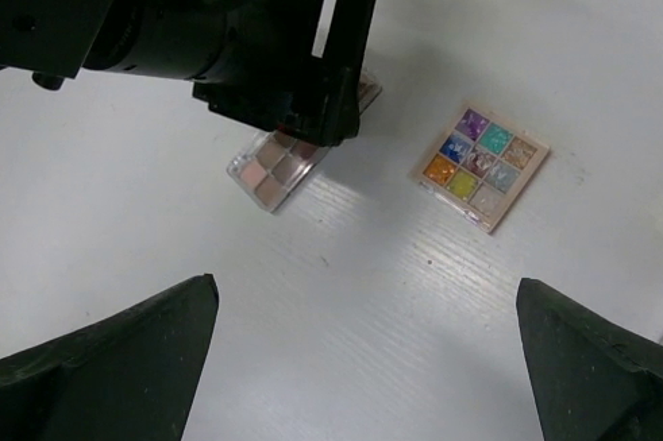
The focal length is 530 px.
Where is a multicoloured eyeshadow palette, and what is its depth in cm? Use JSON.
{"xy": [478, 166], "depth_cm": 35.8}
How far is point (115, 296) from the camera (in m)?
0.43
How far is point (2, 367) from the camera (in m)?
0.08
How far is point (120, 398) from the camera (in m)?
0.10
